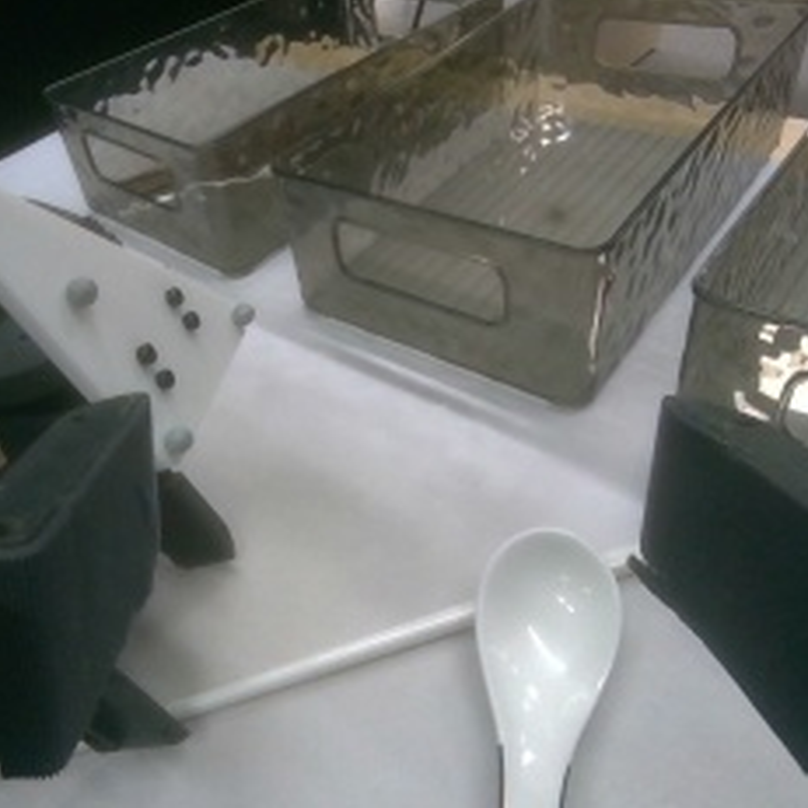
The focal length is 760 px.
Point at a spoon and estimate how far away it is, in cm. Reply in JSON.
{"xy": [550, 596], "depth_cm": 23.9}
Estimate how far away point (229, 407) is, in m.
0.34
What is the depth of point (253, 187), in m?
0.39
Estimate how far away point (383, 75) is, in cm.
43.2
